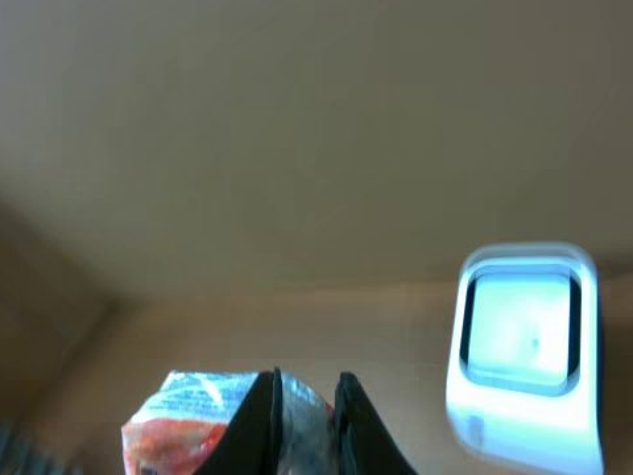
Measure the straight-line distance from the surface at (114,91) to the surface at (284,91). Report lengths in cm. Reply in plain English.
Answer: Straight-line distance, the surface at (114,91) to the surface at (284,91): 18.2 cm.
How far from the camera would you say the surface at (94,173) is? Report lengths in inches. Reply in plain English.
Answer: The estimated depth of the surface at (94,173) from the camera is 20.8 in.
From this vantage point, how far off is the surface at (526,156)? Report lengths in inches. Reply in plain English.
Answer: In camera coordinates, the surface at (526,156) has a depth of 12.5 in.
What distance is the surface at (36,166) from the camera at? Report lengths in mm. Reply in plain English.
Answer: From the lens, the surface at (36,166) is about 561 mm away.
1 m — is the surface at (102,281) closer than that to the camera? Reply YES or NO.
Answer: YES
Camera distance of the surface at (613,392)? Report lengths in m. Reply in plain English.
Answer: The distance between the lens and the surface at (613,392) is 0.294 m.
